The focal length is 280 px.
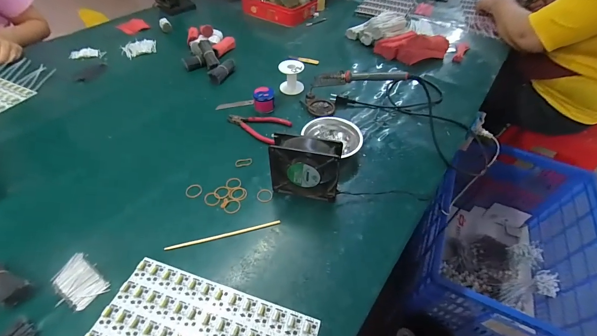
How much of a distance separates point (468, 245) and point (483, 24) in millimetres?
872

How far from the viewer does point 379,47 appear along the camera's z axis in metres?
0.904

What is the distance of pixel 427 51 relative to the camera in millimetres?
845

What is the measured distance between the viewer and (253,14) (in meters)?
1.053

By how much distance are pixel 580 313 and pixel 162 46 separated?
1494 millimetres

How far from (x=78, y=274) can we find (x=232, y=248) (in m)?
0.225

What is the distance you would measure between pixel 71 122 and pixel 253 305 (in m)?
0.611

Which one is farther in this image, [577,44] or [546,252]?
[546,252]

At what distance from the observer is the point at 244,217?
50.9cm

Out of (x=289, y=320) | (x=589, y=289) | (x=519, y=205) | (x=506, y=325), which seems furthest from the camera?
(x=519, y=205)

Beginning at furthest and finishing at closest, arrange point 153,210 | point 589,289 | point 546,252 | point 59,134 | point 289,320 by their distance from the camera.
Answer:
point 546,252 > point 589,289 > point 59,134 > point 153,210 > point 289,320

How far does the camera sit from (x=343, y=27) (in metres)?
1.045

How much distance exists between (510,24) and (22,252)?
57.51 inches

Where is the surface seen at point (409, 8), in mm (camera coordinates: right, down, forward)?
(462, -665, 1183)

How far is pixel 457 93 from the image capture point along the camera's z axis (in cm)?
76.7

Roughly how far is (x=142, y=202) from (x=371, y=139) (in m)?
0.487

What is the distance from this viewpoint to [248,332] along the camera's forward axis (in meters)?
0.381

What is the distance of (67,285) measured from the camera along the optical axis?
1.349 feet

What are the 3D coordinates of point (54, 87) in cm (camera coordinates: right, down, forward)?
(-63.4, -20.8, 73.6)

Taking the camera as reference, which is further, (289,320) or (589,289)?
(589,289)

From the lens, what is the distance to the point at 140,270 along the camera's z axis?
437 mm

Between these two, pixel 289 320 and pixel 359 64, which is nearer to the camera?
pixel 289 320

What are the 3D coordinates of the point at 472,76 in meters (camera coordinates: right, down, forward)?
(0.512, -0.269, 0.835)
